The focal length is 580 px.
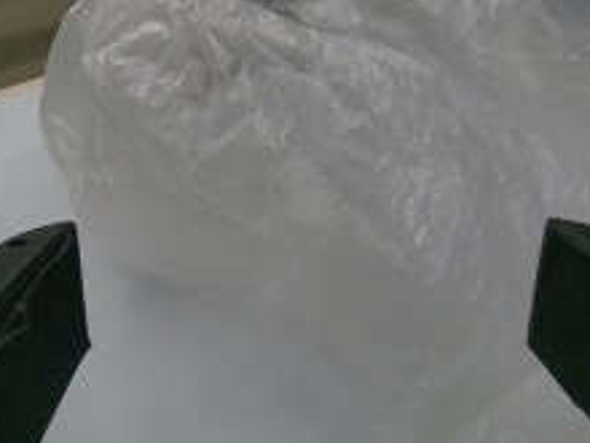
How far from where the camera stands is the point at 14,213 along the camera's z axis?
31.6cm

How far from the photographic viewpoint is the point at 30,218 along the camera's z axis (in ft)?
1.027

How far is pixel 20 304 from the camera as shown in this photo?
0.240 ft

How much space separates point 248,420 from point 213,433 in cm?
1.4

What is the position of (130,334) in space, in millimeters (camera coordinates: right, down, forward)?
(-71, 48, 244)

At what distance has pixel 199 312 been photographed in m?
0.255

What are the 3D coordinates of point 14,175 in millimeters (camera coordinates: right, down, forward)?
(-175, -29, 351)

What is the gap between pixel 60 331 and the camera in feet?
0.280

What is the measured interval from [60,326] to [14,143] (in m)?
0.346

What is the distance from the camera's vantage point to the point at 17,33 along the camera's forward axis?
1569 millimetres

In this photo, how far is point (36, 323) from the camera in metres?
0.077

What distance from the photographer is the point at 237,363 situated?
0.233 meters

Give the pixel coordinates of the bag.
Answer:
[382, 162]
